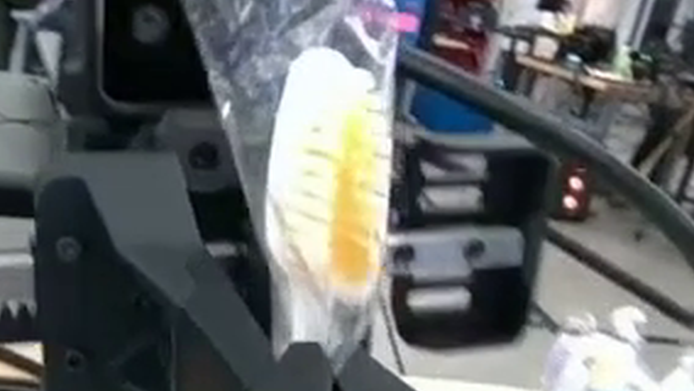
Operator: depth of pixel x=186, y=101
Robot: Depth: 0.20 m.
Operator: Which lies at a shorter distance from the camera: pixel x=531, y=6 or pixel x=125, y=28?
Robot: Pixel x=125, y=28 is closest.
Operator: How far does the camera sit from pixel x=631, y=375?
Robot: Roughly 0.39 m from the viewpoint.
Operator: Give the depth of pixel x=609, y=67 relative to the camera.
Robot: Roughly 5.06 m from the viewpoint.
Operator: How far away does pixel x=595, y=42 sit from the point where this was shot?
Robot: Approximately 5.09 m.
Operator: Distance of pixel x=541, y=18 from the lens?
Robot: It's roughly 5.28 m from the lens.
